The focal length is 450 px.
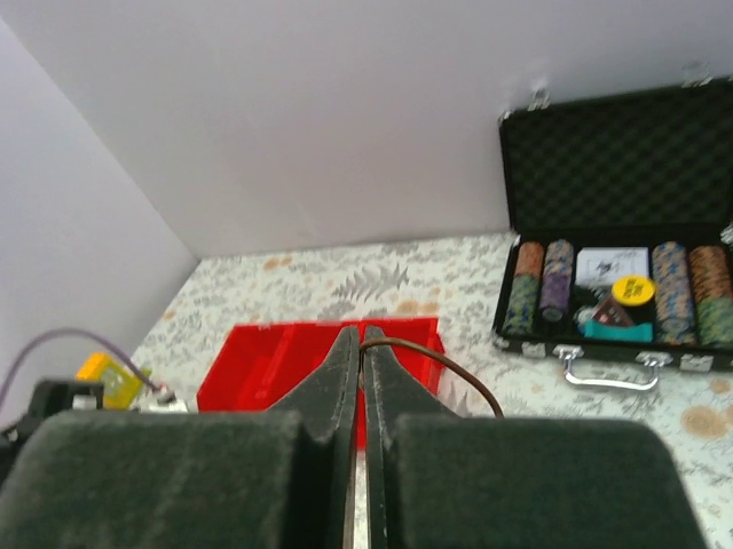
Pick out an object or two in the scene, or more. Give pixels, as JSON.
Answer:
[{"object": "thin brown wire", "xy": [450, 365]}]

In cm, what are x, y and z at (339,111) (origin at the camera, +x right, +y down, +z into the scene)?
(-4.5, -28.0, 74.7)

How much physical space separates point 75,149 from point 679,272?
1078 millimetres

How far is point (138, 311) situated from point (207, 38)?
2.011ft

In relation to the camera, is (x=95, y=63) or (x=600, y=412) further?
(x=95, y=63)

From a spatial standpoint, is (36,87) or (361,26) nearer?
(361,26)

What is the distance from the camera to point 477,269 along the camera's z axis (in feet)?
2.580

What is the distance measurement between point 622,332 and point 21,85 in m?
1.076

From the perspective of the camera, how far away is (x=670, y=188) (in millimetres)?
626

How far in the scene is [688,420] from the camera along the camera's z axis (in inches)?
19.72

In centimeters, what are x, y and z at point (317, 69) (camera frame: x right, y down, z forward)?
(-7.7, -33.2, 70.5)

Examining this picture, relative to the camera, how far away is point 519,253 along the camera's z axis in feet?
2.368

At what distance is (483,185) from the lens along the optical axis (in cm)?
77.8

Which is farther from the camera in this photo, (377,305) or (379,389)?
(377,305)

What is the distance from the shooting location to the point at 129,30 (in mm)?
742

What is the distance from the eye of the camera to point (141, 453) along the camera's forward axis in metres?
0.032

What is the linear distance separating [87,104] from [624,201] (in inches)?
39.01

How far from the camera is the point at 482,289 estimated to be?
74.9cm
